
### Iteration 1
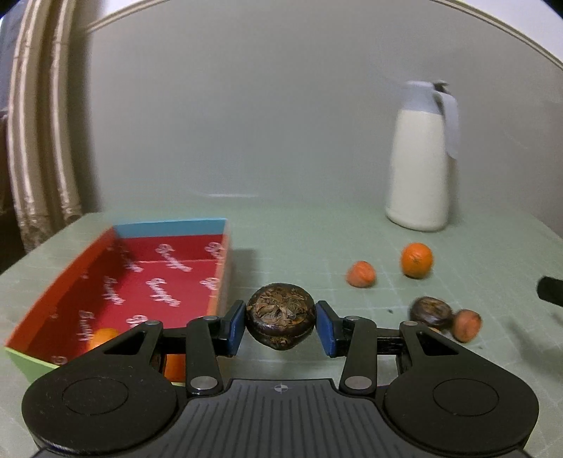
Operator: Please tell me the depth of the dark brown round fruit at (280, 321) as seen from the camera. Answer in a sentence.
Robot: The dark brown round fruit at (280, 321) sits about 13.0 cm away.

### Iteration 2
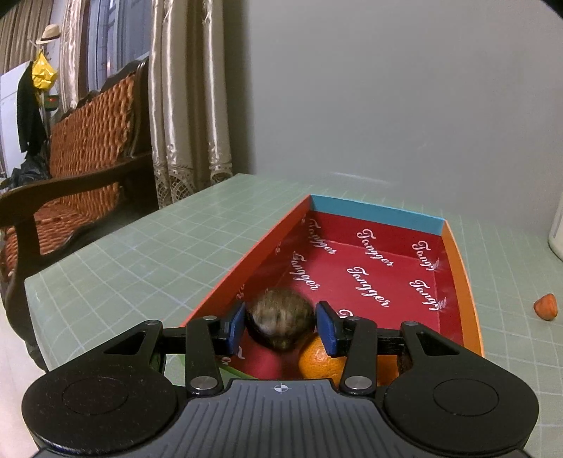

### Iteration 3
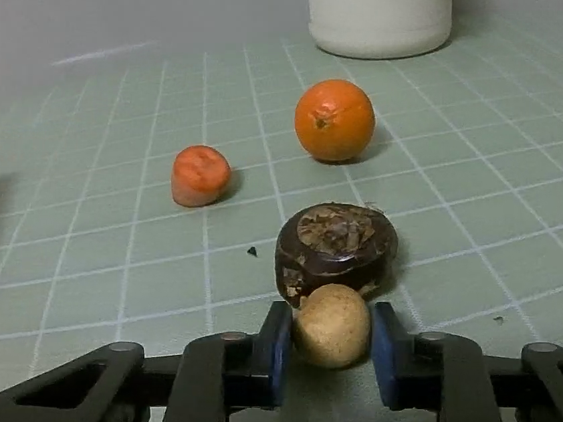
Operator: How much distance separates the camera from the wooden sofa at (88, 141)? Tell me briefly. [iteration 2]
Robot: Somewhere near 83.9 cm.
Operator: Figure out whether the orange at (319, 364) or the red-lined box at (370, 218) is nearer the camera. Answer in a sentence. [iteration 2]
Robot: The orange is nearer the lens.
